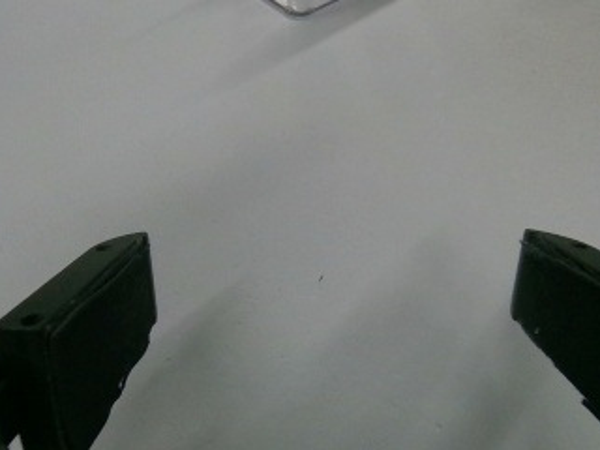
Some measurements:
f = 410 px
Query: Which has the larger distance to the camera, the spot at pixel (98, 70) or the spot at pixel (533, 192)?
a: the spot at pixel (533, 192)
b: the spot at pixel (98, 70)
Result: b
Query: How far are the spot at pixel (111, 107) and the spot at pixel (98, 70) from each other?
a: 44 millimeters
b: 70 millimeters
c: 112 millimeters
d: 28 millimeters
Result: d
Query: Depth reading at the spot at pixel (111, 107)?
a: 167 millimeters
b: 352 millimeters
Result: a
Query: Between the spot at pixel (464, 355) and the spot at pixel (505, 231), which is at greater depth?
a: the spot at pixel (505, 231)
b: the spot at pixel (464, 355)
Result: a
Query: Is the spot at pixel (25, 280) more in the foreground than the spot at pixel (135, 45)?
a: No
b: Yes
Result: b
